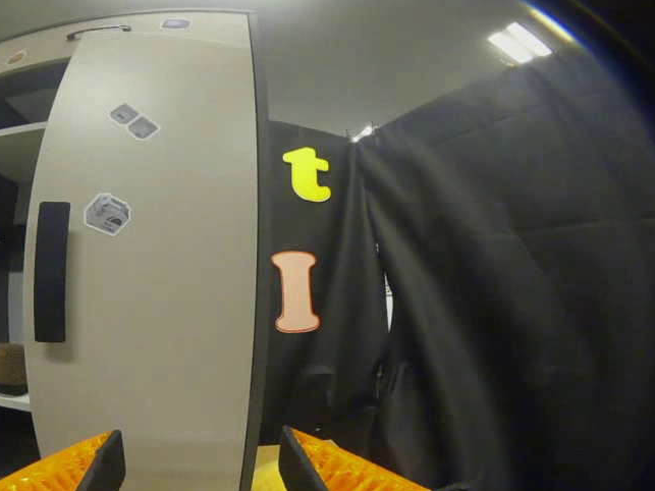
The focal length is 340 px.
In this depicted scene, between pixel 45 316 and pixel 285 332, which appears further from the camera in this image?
pixel 285 332

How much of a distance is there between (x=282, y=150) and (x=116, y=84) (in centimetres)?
104.6

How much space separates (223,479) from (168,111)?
0.56 m

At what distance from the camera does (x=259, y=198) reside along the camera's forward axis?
390mm

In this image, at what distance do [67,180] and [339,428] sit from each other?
1297mm

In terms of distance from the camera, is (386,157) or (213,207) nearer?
(213,207)

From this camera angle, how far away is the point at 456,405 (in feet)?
2.66

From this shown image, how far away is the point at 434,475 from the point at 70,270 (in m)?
1.09

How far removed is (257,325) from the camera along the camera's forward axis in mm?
362

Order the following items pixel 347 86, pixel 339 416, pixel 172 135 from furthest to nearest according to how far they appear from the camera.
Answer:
pixel 347 86
pixel 339 416
pixel 172 135

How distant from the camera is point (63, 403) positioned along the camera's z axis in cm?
22.7

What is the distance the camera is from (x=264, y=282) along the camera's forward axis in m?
0.37

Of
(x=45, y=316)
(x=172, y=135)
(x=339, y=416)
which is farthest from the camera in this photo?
(x=339, y=416)

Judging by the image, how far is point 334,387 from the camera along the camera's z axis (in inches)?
46.32

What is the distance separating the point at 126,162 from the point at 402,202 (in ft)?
3.50

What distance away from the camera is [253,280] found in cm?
36.8

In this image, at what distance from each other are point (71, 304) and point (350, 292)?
43.25 inches

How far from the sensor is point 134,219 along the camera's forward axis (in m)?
0.32

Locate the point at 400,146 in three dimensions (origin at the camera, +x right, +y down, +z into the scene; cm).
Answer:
(33.7, -46.6, 128.9)

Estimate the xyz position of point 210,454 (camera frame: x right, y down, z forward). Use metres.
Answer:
(-0.124, 0.295, 0.307)

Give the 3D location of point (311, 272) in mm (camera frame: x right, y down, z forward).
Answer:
(-63, 117, 1250)

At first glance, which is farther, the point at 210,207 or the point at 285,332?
the point at 285,332

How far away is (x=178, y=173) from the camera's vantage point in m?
0.35
